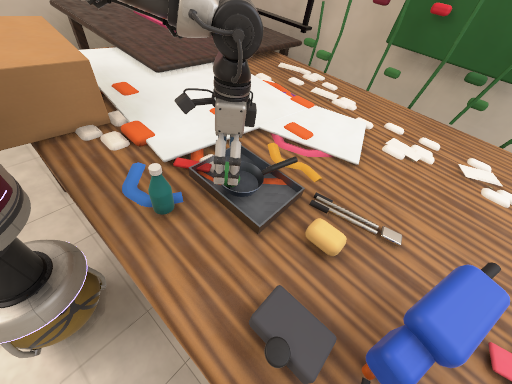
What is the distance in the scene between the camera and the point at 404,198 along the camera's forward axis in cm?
81.7

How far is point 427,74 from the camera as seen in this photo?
1.72m

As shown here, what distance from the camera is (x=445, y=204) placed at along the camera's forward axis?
828 millimetres

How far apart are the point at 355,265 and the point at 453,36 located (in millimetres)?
1658

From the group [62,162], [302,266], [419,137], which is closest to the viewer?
[302,266]

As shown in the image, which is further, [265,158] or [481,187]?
[481,187]

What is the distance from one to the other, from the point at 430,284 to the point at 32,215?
6.472ft

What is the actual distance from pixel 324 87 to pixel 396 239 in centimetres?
110.9

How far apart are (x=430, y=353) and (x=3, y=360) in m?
1.49

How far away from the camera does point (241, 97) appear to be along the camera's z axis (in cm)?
38.2

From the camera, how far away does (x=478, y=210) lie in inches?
32.75

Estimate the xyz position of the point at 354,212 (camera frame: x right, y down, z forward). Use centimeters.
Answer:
(31.7, 6.6, 73.4)

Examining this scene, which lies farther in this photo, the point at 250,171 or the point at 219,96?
the point at 250,171

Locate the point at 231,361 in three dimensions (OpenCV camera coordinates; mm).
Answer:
(-46, 317, 426)

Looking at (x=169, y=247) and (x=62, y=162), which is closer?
(x=169, y=247)

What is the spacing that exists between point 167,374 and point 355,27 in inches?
102.55

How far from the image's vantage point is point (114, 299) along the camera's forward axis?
44.88 inches

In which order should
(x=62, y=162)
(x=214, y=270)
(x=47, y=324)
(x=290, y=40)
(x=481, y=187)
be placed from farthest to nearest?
(x=290, y=40) → (x=481, y=187) → (x=47, y=324) → (x=62, y=162) → (x=214, y=270)

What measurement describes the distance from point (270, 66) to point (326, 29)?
919mm

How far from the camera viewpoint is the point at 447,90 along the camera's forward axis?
66.37 inches

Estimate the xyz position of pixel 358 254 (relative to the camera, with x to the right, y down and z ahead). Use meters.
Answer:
(0.282, 0.172, 0.628)

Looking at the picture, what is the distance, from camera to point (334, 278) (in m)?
0.57

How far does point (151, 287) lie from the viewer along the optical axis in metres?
0.50
